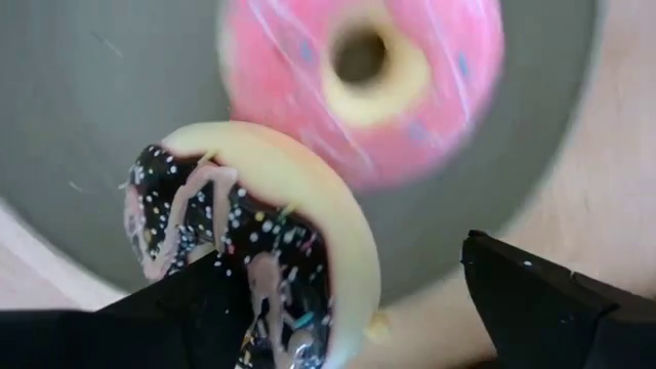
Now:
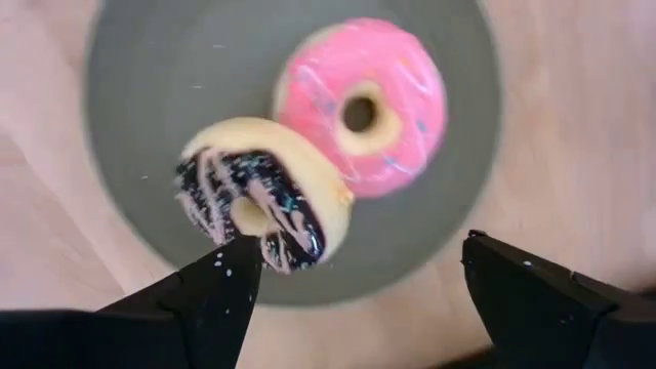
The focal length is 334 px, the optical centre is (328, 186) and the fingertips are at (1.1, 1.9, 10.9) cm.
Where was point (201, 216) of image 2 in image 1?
[143, 238]
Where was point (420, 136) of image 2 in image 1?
[461, 82]
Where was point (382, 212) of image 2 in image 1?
[407, 202]
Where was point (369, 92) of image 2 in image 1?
[369, 18]
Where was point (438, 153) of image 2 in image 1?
[491, 107]
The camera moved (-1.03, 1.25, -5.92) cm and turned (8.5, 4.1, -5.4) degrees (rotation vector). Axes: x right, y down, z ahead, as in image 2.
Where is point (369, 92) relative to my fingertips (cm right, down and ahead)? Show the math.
Same point in image 1: (369, 18)
Lens distortion: small, but the parallax is too slight for a reliable depth
Depth ≈ 15.6 cm
Right of the camera = (x − centre x) × depth / focal length = (369 − 328) × 15.6 / 334 = 1.9 cm
Down from the camera = (y − centre y) × depth / focal length = (92 − 186) × 15.6 / 334 = -4.4 cm
From the fingertips = (right, down, depth) − fingertips = (1.9, -4.4, 15.6) − (1.1, 1.9, 10.9) = (0.8, -6.3, 4.7) cm
Is that point where the fingertips would close? no
